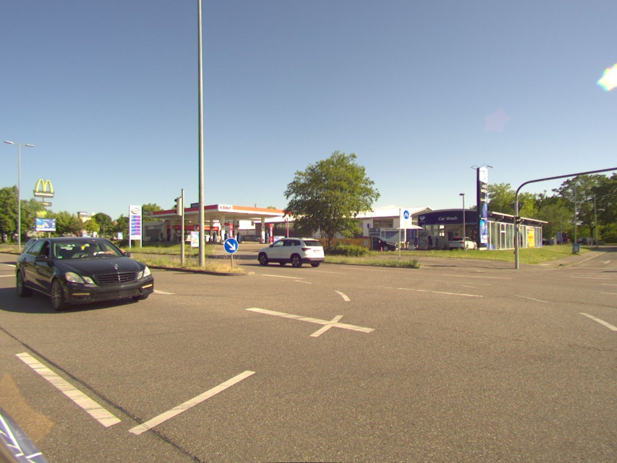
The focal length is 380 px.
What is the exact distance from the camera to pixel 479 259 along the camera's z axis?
94.9 ft

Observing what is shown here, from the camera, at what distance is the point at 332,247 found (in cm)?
1969

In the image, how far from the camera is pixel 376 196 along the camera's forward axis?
108 ft

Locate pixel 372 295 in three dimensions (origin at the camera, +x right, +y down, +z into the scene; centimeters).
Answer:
(158, 153, 953)

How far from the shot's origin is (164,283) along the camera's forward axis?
12272 mm

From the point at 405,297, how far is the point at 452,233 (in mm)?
41569

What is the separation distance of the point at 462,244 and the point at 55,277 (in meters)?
37.7

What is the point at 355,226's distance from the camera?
3342 centimetres

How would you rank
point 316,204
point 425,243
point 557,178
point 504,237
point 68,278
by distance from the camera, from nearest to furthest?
point 68,278
point 557,178
point 316,204
point 425,243
point 504,237

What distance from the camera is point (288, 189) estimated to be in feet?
112

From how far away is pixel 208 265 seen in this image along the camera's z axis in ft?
54.0

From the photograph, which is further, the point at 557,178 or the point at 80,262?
the point at 557,178

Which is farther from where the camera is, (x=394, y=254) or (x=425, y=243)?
(x=425, y=243)

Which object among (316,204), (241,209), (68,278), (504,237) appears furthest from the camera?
(241,209)

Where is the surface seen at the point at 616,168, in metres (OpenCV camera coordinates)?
(16.62, -3.29, 20.79)

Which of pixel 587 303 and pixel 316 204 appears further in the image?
pixel 316 204

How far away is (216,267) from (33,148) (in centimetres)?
3379

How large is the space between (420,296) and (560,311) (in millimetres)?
2959

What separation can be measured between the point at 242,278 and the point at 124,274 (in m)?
5.09

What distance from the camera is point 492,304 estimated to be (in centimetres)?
834

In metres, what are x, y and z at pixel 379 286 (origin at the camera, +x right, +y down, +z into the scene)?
(2.18, 1.65, 11.82)

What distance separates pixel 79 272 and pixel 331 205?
23331 mm

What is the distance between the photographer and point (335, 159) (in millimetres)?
31548
